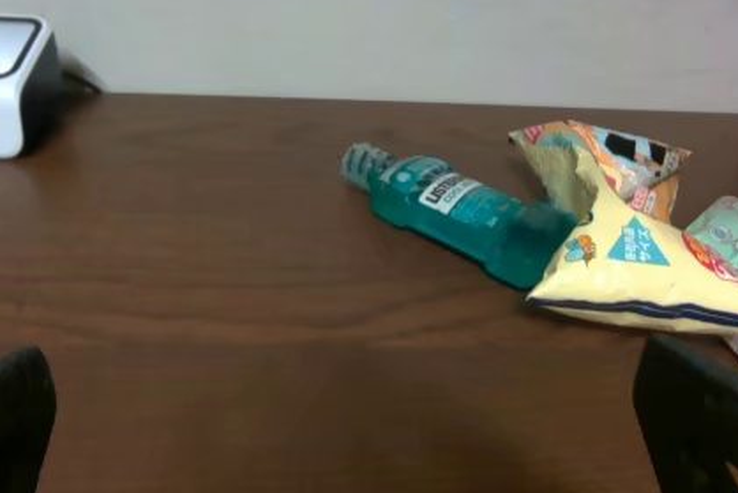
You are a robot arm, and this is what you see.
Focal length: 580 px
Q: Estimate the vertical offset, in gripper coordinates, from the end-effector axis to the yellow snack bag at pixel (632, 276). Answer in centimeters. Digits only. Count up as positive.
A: -10.3
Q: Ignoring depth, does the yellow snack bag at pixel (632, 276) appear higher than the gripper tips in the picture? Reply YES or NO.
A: YES
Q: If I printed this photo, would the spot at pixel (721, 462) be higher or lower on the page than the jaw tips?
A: lower
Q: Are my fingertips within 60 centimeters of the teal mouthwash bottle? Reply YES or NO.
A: YES
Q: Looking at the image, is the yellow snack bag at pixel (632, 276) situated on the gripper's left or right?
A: right
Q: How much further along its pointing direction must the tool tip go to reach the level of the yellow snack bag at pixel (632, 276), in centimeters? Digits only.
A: 19.2
